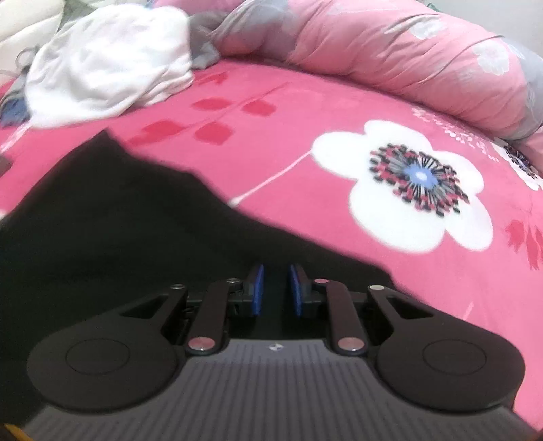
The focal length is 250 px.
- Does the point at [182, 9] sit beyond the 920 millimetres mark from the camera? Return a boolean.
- false
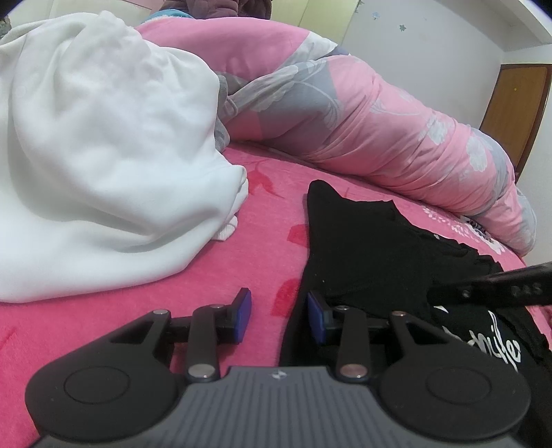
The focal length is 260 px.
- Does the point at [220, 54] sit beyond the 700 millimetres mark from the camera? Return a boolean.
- false
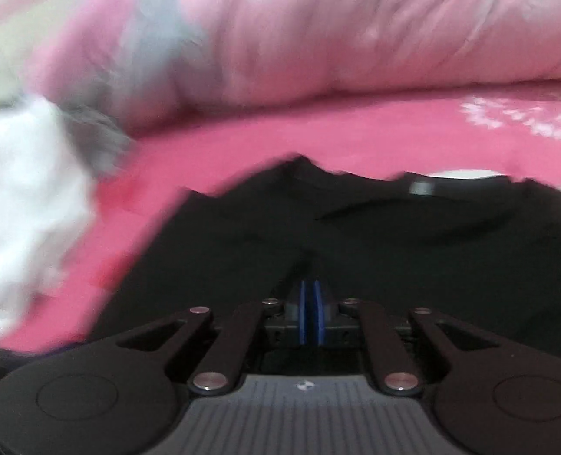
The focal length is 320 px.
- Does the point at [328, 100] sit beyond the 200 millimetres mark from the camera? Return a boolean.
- true
